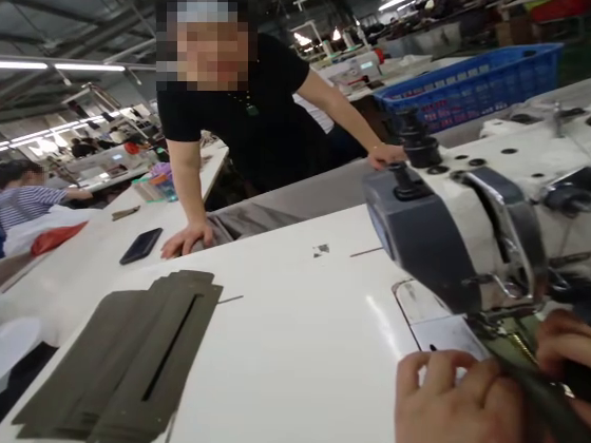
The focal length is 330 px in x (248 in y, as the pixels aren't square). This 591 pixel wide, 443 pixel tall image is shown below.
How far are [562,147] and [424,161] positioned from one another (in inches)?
2.58

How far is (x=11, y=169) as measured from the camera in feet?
6.099

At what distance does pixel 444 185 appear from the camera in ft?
0.567

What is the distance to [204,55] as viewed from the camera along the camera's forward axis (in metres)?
0.591

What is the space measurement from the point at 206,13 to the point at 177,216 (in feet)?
2.451

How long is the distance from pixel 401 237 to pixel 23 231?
1.854m

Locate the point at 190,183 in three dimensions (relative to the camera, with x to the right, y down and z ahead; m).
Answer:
(-0.270, -0.131, 0.825)

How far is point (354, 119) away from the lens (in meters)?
0.826

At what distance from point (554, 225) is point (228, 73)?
2.180ft

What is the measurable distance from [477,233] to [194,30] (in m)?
0.704

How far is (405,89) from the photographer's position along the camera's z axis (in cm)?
157.5

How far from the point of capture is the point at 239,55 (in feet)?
2.004

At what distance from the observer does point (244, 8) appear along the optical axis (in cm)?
58.4

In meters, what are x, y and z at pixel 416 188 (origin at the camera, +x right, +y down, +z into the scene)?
(0.065, -0.025, 0.178)

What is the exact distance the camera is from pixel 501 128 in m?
0.216

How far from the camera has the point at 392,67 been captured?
9.419ft

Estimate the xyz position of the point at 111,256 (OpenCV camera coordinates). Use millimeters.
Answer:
(-532, 128, 969)
